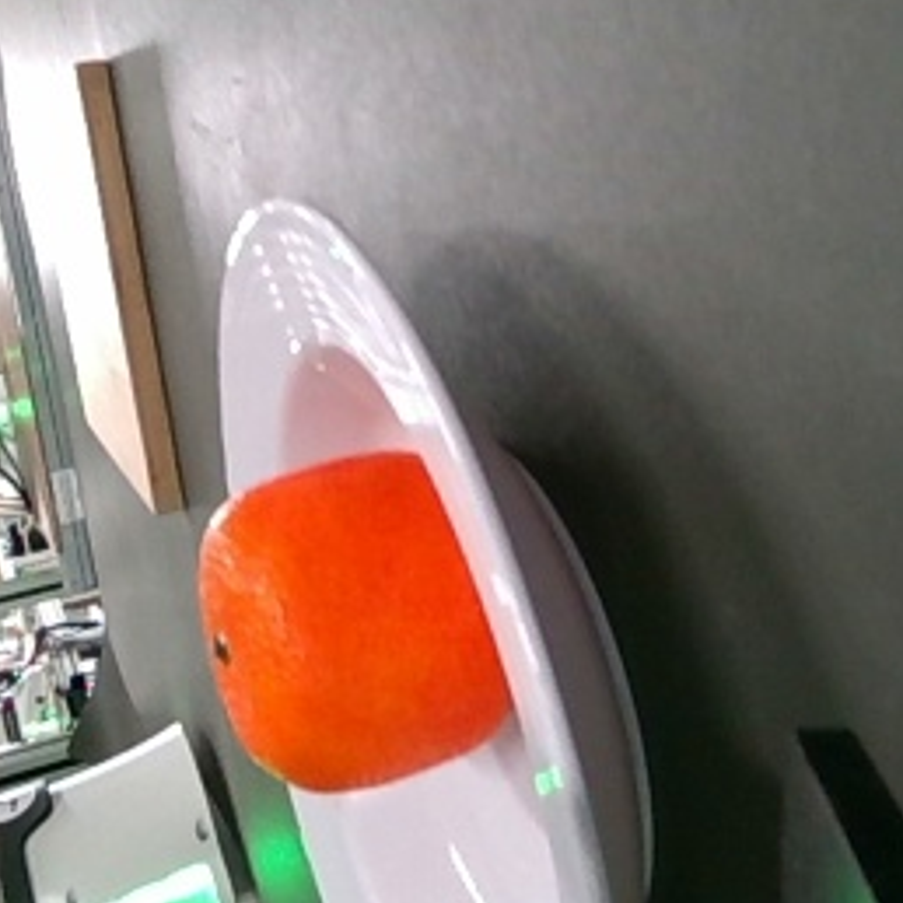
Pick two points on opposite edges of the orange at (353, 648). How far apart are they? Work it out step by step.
Actual span ≈ 6.3 cm
Edge pixels: (295, 474), (397, 780)
Apparent span = √((397 − 295)² + (780 − 474)²) = 323 px
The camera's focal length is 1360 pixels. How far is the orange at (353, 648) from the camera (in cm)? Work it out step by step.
Distance = focal length × actual span / apparent span = 1360 × 6.3 / 323 = 26.5 cm
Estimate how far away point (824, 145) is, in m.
0.162
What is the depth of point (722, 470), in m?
0.197
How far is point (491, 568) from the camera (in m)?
0.183
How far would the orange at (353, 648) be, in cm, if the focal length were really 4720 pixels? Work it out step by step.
Distance = focal length × actual span / apparent span = 4720 × 6.3 / 323 = 92.1 cm
